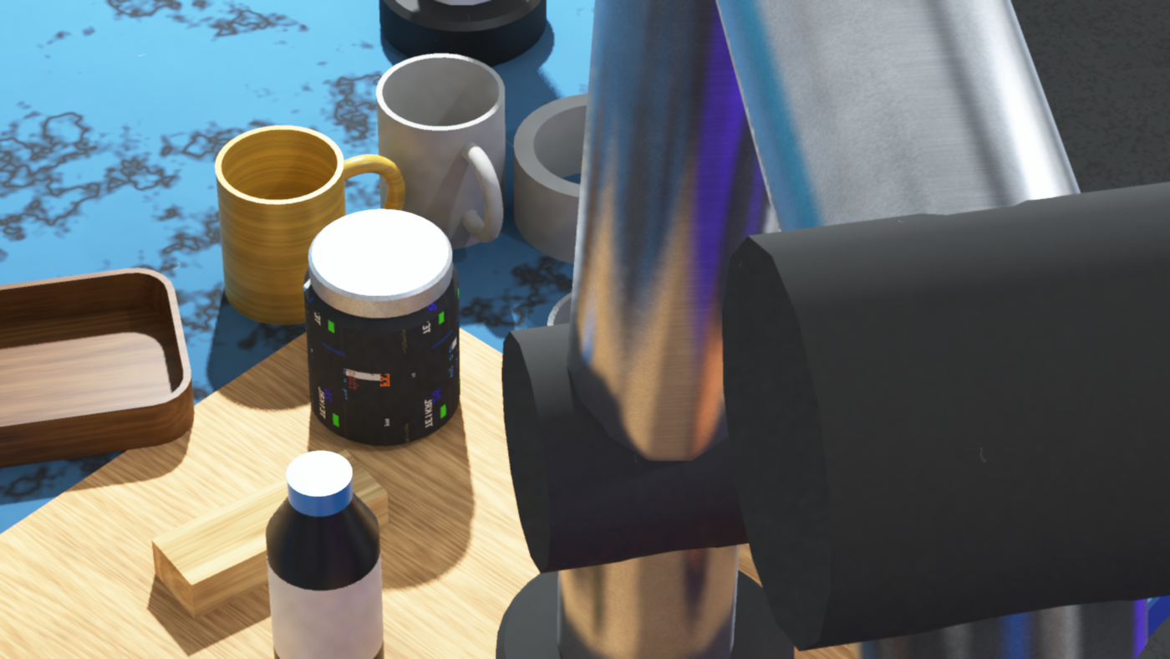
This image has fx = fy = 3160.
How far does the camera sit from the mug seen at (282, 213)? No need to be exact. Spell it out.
Five feet
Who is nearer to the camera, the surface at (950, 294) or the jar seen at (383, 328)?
The surface at (950, 294)
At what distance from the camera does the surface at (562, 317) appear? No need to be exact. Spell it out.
Five feet
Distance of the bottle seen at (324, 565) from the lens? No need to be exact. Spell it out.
Five feet
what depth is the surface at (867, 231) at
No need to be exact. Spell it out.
Three feet
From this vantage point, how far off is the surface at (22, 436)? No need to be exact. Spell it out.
Five feet
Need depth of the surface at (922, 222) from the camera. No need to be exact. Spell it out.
Three feet
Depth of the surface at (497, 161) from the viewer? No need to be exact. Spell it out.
Six feet
